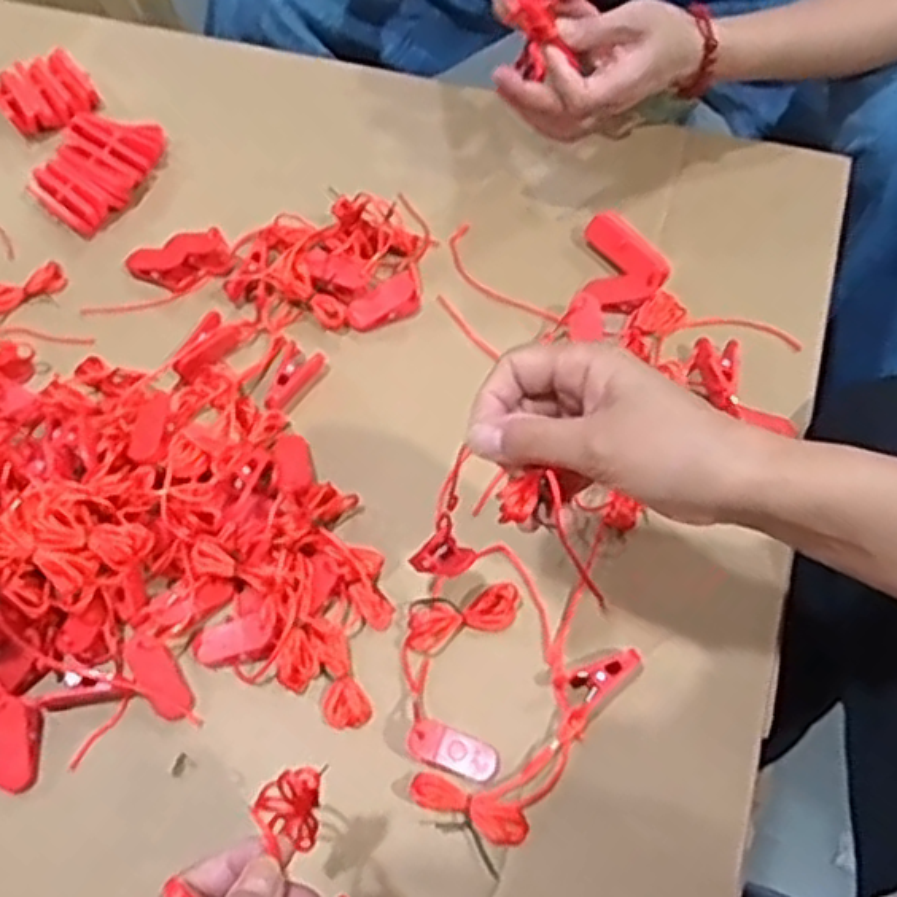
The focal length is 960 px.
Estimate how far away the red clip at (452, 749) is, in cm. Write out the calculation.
Edge pixels: (409, 731), (496, 773)
Physical span ≈ 5.1 cm
Span in pixels = √((496 - 409)² + (773 - 731)²) = 97 px
Depth = focal length · physical span / span in pixels = 960 · 5.1 / 97 = 50.5 cm
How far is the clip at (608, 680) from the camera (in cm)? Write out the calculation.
Edge pixels: (567, 699), (639, 652)
Physical span ≈ 4.6 cm
Span in pixels = √((639 - 567)² + (699 - 652)²) = 86 px
Depth = focal length · physical span / span in pixels = 960 · 4.6 / 86 = 51.3 cm
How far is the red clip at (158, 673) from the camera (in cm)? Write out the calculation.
Edge pixels: (135, 636), (179, 719)
Physical span ≈ 5.1 cm
Span in pixels = √((179 - 135)² + (719 - 636)²) = 94 px
Depth = focal length · physical span / span in pixels = 960 · 5.1 / 94 = 52.1 cm
